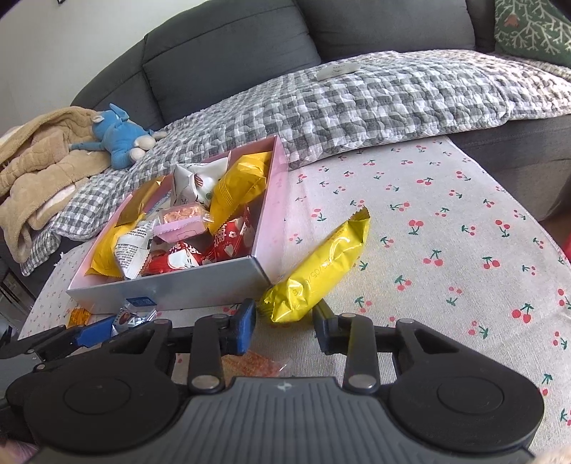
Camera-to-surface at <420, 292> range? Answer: approx. 151 millimetres
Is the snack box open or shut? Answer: The box is open at the top.
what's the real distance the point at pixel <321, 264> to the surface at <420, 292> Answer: approx. 72 millimetres
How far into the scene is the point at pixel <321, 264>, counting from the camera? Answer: approx. 135 millimetres
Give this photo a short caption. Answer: Gripper holding a yellow wrapper beside a snack box
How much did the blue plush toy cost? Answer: Can't tell from the photo.
